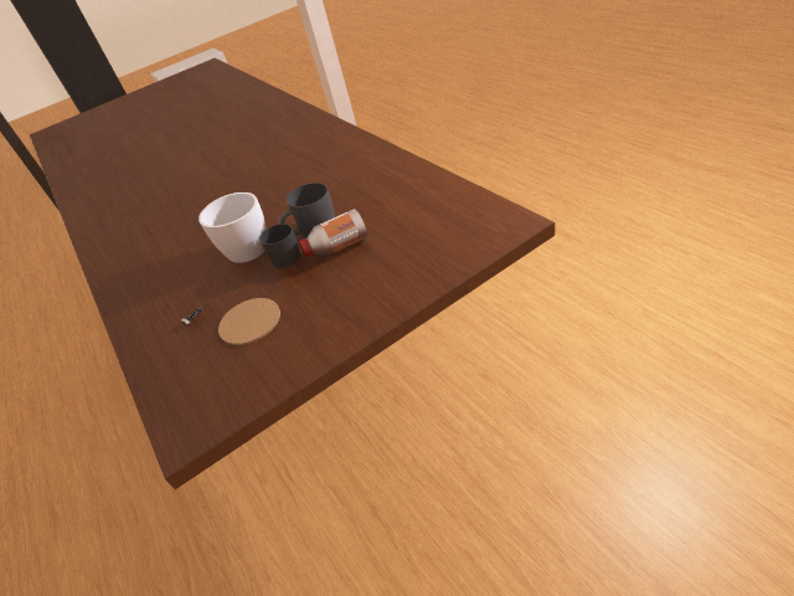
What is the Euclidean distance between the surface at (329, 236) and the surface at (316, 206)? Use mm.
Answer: 73
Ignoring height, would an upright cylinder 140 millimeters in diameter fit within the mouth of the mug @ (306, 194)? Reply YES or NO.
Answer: NO
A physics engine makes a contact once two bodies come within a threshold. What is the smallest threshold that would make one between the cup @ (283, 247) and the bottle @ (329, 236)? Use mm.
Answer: 7
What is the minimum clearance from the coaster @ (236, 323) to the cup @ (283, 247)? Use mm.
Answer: 76
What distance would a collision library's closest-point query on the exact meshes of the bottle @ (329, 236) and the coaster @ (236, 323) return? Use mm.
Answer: 95
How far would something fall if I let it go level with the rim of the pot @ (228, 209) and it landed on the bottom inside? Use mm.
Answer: 86
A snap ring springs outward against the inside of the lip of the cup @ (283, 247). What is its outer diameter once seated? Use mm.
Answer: 54
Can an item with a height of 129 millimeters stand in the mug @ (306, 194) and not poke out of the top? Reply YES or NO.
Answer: NO
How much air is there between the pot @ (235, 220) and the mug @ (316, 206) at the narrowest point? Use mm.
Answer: 29
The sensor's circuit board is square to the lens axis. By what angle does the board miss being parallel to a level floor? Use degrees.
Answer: 49
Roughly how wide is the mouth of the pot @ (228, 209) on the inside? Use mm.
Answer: 95
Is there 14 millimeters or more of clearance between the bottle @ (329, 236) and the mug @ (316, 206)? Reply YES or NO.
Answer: YES
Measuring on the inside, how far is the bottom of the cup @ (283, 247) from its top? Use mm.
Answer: 47
